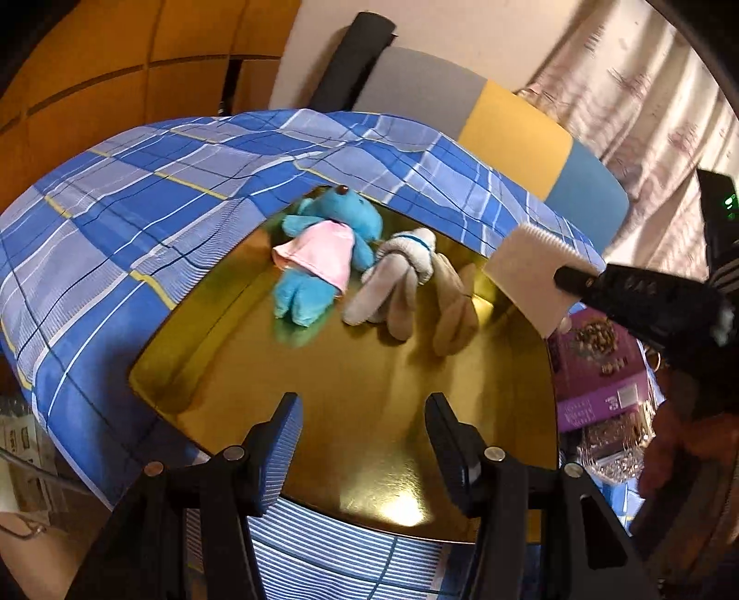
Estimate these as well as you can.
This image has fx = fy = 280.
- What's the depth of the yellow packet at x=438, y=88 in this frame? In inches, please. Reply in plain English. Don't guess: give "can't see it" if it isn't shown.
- can't see it
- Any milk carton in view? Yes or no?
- No
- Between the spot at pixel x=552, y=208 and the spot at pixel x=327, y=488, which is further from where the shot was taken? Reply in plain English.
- Out of the spot at pixel x=327, y=488 and the spot at pixel x=552, y=208, the one further from the camera is the spot at pixel x=552, y=208.
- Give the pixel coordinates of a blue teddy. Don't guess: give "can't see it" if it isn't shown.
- x=324, y=259
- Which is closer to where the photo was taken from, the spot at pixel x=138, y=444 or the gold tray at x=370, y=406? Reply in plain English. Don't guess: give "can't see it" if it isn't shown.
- Of the spot at pixel x=138, y=444 and the gold tray at x=370, y=406, the one in front from the camera's view is the spot at pixel x=138, y=444.
